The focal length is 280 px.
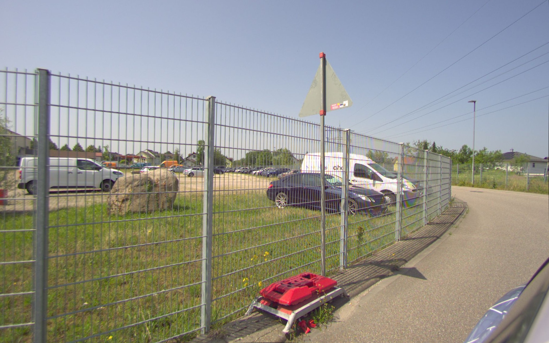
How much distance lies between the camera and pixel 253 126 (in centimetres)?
287

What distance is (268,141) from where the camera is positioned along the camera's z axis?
3.13m

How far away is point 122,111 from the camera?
2174 millimetres

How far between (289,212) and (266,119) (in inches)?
254

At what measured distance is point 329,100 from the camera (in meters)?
3.74

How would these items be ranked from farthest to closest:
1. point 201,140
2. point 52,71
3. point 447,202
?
point 447,202, point 201,140, point 52,71

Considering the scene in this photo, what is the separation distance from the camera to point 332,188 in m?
3.99

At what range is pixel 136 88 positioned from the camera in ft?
7.31

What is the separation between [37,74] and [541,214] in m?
14.2

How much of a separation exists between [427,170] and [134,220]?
319 inches

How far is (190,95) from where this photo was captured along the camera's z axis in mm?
2532

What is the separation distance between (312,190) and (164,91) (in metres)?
8.06

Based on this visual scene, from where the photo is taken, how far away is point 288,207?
33.6 ft

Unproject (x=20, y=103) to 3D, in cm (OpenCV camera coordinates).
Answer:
(-165, -41, 187)

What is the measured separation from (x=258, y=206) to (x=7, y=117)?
8592mm

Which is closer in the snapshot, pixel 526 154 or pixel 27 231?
pixel 27 231

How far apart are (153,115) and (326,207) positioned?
796 centimetres

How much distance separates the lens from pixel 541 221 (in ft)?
28.7

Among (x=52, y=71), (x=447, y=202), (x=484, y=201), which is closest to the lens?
(x=52, y=71)

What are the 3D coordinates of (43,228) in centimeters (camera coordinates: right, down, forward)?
(-557, 143, 695)

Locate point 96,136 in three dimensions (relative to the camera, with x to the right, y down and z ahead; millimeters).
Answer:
(-1262, -220, 2054)

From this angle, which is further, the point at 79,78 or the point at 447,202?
the point at 447,202
